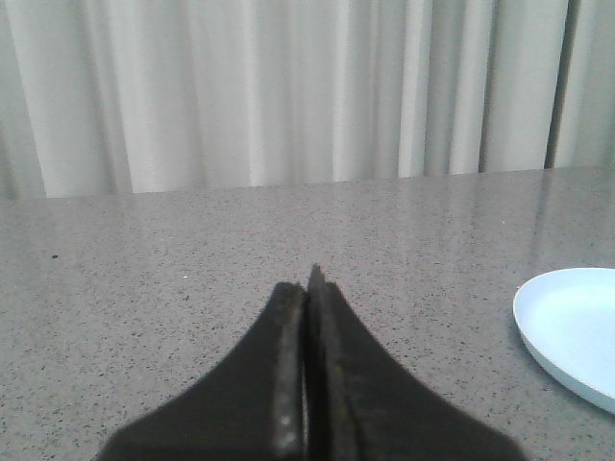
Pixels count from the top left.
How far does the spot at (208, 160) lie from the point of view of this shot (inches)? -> approx. 29.5 inches
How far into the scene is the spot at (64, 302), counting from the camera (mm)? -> approx. 441 millimeters
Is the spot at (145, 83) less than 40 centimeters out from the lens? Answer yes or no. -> no
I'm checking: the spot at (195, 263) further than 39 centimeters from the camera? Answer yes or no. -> yes
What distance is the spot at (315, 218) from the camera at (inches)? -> approx. 24.2 inches
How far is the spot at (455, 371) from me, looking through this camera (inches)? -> approx. 13.3 inches
